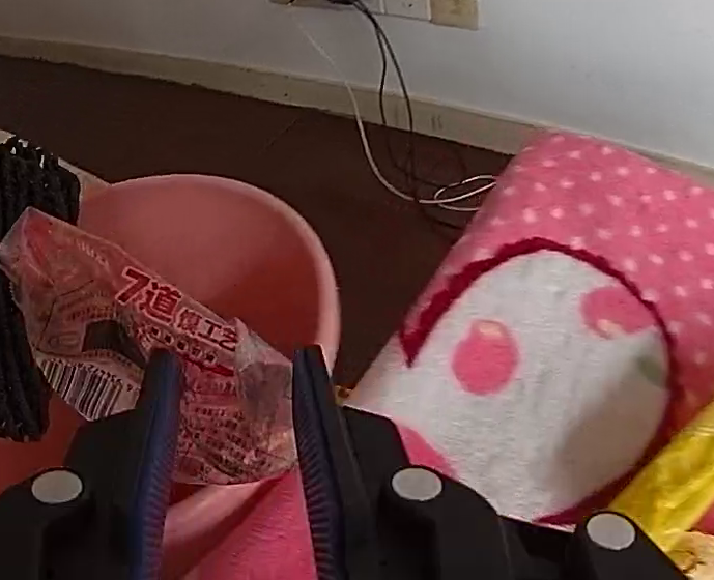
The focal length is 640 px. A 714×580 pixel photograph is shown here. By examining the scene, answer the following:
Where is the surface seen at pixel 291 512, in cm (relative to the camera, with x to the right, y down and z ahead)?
(-2.1, 8.0, 22.0)

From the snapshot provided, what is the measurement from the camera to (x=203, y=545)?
22.5cm

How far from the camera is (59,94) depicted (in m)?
1.556

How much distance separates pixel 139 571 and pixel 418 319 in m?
0.209

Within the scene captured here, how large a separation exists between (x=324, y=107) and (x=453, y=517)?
4.119 feet

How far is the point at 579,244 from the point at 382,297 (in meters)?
0.678

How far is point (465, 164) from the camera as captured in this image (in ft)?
3.637

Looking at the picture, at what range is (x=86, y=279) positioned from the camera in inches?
5.90

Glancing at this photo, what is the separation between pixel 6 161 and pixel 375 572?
16.6 cm

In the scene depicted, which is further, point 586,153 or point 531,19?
point 531,19

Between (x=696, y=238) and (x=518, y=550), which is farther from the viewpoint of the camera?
(x=696, y=238)

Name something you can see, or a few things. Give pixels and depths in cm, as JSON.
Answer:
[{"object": "pink dotted blanket", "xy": [711, 231], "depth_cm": 28.3}, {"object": "yellow bag", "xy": [711, 448], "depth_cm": 19.5}]

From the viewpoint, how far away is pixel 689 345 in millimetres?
253

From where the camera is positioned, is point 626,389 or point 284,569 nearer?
point 284,569

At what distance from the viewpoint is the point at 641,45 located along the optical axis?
2.728 feet

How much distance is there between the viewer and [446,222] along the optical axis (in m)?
1.038

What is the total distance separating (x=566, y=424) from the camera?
0.242 metres

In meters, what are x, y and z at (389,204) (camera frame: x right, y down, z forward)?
(0.056, -0.144, 1.084)
